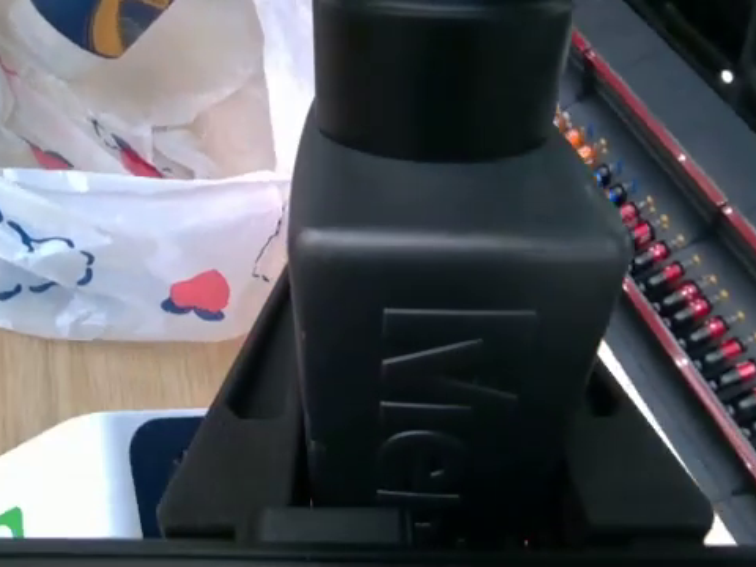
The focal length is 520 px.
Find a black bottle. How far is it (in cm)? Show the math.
Position in the image: (459, 237)
Edge pixels: (290, 262), (627, 262)
Apparent size = 627 - 290 = 337 px
Real size ≈ 3.6 cm
Distance = focal length · real size / apparent size = 520 · 3.6 / 337 = 5.6 cm
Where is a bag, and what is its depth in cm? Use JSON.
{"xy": [161, 123], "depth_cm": 34.7}
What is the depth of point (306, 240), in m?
0.054
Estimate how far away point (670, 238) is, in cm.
177.5
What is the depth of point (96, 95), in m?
0.302
